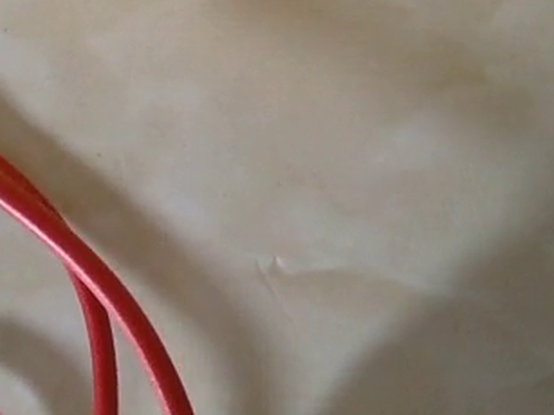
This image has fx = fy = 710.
### depth from camera for the surface at [320, 188]
A rough figure will do.
~97 mm.

### What is the distance between the camera and the surface at [331, 271]? A rough figure will do.
~98 mm.

### In three-dimensional space, how far apart are the surface at [314, 18] and the surface at [396, 107]? A rough figure will do.
~16 mm.

### what is distance of the surface at [314, 18] to the camera
A rough figure will do.
~97 mm.

